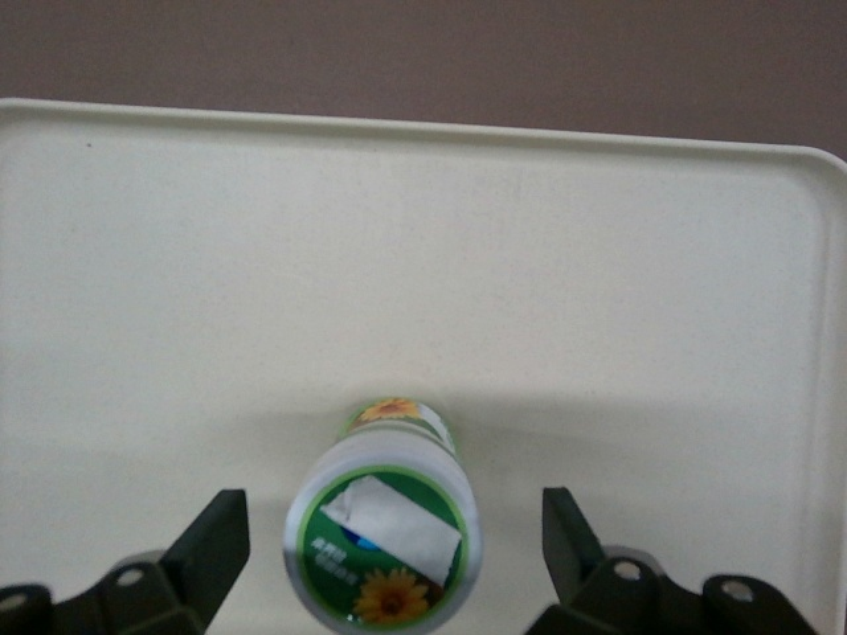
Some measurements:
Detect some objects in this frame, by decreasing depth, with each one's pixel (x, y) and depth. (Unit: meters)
white plastic tray: [195, 304], 0.215 m
white bottle: [383, 533], 0.139 m

